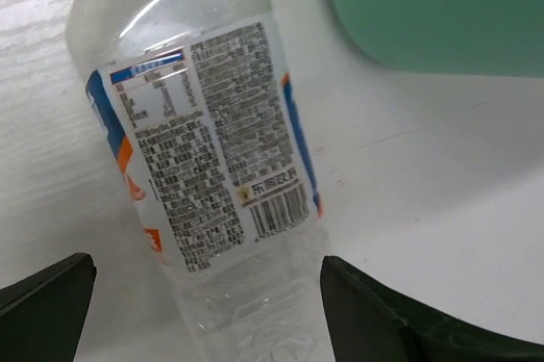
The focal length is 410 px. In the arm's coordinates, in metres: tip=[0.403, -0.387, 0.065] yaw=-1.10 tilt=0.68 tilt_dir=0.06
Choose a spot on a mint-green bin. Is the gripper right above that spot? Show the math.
Mint-green bin: at (450, 19)
Going straight down, the gripper lands at: (204, 264)
Error right in the image ~ 0.065 m
Error up in the image ~ 0.080 m
Image right, in the arm's axes = (cos(yaw), sin(yaw)) = (cos(-1.10), sin(-1.10)) = (0.454, -0.891)
Image up, in the arm's axes = (-sin(yaw), cos(yaw)) = (0.891, 0.454)
Move = error right * image right + error up * image up = 0.065 * (0.454, -0.891) + 0.080 * (0.891, 0.454) = (0.101, -0.022) m
Goal = tip + move = (0.403, -0.387) + (0.101, -0.022) = (0.504, -0.409) m
Length of the move = sqrt(0.101**2 + (-0.022)**2) = 0.103 m
Lined up (within 0.02 m)? 0.103 >= 0.02, so no
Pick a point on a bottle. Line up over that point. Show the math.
Bottle: at (175, 47)
Going straight down, the gripper lands at: (204, 264)
Error right in the image ~ -0.012 m
Error up in the image ~ 0.071 m
Image right, in the arm's axes = (cos(yaw), sin(yaw)) = (cos(-1.10), sin(-1.10)) = (0.454, -0.891)
Image up, in the arm's axes = (-sin(yaw), cos(yaw)) = (0.891, 0.454)
Move = error right * image right + error up * image up = -0.012 * (0.454, -0.891) + 0.071 * (0.891, 0.454) = (0.058, 0.043) m
Goal = tip + move = (0.403, -0.387) + (0.058, 0.043) = (0.461, -0.344) m
Length of the move = sqrt(0.058**2 + 0.043**2) = 0.072 m
Already lined up (within 0.02 m)? 0.072 >= 0.02, so no
